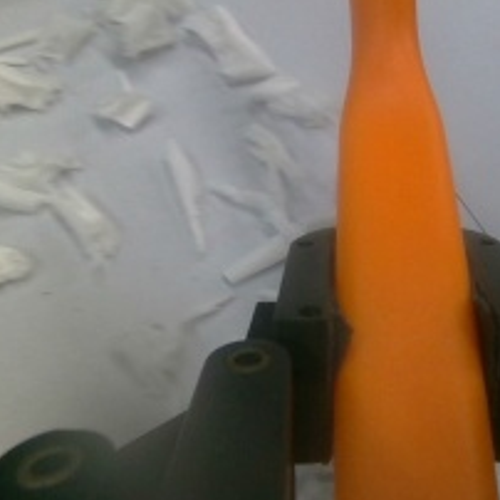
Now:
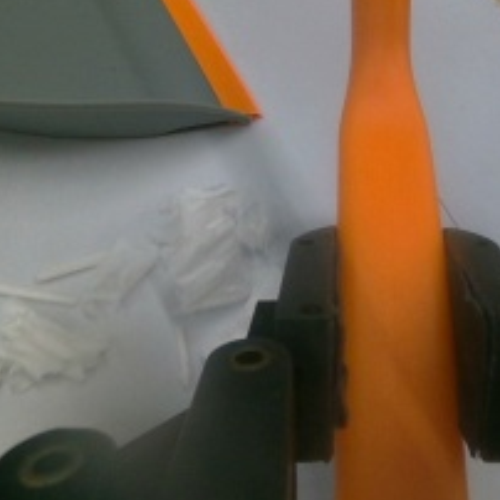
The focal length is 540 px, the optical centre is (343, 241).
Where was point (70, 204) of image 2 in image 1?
out of view
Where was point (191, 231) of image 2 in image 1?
[120, 11]
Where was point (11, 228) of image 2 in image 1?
out of view
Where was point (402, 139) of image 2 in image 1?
moved
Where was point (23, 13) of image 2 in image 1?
out of view
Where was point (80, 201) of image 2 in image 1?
out of view
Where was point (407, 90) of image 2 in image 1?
moved
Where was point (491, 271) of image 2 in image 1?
on the gripper
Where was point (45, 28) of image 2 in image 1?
out of view
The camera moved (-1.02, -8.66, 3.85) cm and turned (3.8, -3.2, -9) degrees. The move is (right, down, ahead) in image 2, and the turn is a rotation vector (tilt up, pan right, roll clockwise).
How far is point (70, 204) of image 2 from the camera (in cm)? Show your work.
In image 1: out of view, so can't triangulate
Depth ≈ 18.5 cm
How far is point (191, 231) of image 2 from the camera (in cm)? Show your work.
In image 1: (120, 11)
Lens distortion: small
Corrected for the turn = (120, 11) rotated by (-3.8, 3.2, 9) degrees = (194, 28)
Parallax in y = 28 − 231 = -203 px
Pixels from centre = 28 − 241 = -213 px
Depth = (focal length × move down − pixels from centre × move ahead) ÷ parallax = (540 × (-8.66) − (-213) × 3.85) ÷ (-203) = (-4676.4 − (-820.05)) ÷ (-203) = -3856.35 ÷ (-203) = 19.0 cm
